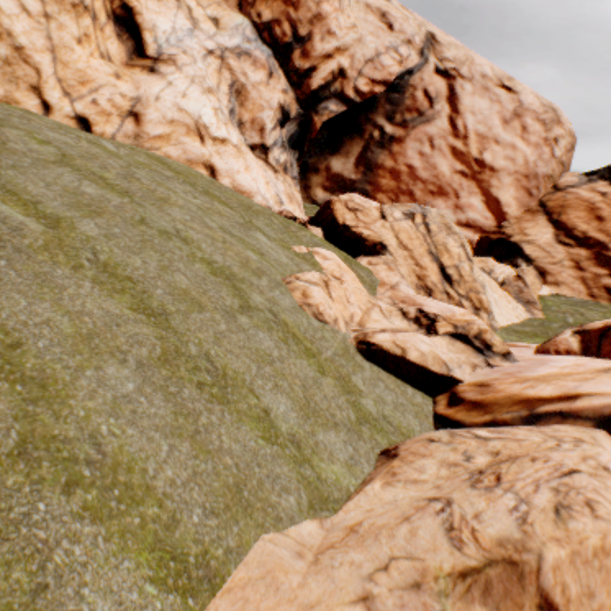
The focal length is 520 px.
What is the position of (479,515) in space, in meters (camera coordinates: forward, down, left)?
(7.51, 2.71, -2.30)

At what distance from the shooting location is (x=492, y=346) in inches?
648

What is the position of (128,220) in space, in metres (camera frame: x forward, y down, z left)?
(12.65, -2.16, 4.36)

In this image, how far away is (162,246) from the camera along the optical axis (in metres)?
12.6

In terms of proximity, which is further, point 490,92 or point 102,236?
point 490,92

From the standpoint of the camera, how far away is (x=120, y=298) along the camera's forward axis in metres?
10.2

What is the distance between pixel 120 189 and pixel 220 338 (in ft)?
19.9

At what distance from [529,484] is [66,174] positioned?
12.4m

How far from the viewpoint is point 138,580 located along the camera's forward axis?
21.4ft

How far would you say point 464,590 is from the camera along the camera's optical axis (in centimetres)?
663

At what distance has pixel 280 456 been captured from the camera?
932 cm

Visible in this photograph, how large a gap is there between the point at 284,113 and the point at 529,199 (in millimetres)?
19360

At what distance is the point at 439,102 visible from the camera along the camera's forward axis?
3492 centimetres

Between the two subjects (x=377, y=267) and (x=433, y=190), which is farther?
(x=433, y=190)

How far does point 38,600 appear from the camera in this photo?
5.82 m

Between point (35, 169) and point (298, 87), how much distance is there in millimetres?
20960

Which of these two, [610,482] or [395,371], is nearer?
[610,482]

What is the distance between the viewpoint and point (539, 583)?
6.60 metres

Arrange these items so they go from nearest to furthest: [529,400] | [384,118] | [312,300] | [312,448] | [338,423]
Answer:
[312,448] < [338,423] < [529,400] < [312,300] < [384,118]

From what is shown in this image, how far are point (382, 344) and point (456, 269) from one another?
36.2ft

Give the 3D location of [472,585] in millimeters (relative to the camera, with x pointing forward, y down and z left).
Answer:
(6642, 3160, -1924)

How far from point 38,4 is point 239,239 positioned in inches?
490

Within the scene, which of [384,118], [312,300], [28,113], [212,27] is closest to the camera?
[312,300]
